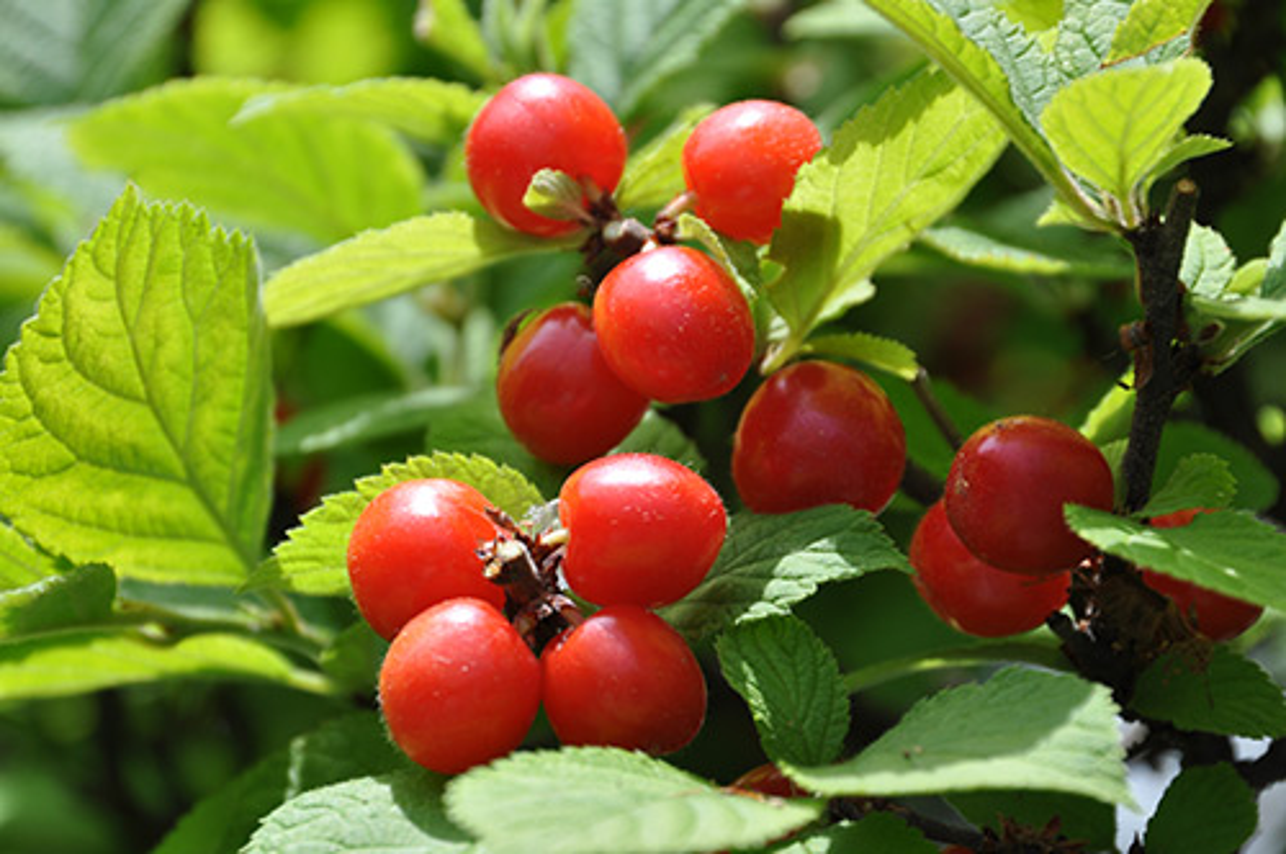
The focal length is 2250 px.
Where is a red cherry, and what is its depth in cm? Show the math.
Location: (819, 441)
Edge pixels: (734, 451), (904, 433)
Span in pixels = √((904 - 734)² + (451 - 433)²) = 171 px
Real span ≈ 1.4 cm
Depth = focal length × real span / span in pixels = 2250 × 1.4 / 171 = 18.4 cm
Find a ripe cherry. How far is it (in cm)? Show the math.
Location: (459, 688)
Edge pixels: (441, 772), (477, 600)
Span in pixels = √((477 - 441)² + (772 - 600)²) = 176 px
Real span ≈ 1.2 cm
Depth = focal length × real span / span in pixels = 2250 × 1.2 / 176 = 15.3 cm
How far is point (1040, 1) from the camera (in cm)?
18.1
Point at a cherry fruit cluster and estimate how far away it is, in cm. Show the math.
Location: (525, 616)
Edge pixels: (379, 634), (703, 577)
Span in pixels = √((703 - 379)² + (634 - 577)²) = 329 px
Real span ≈ 2.4 cm
Depth = focal length × real span / span in pixels = 2250 × 2.4 / 329 = 16.4 cm
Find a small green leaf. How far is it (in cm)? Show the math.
Location: (991, 744)
Edge pixels: (788, 770), (1114, 726)
Span in pixels = √((1114 - 788)² + (770 - 726)²) = 329 px
Real span ≈ 2.2 cm
Depth = focal length × real span / span in pixels = 2250 × 2.2 / 329 = 15.0 cm
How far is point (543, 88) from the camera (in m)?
0.186
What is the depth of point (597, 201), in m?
0.189
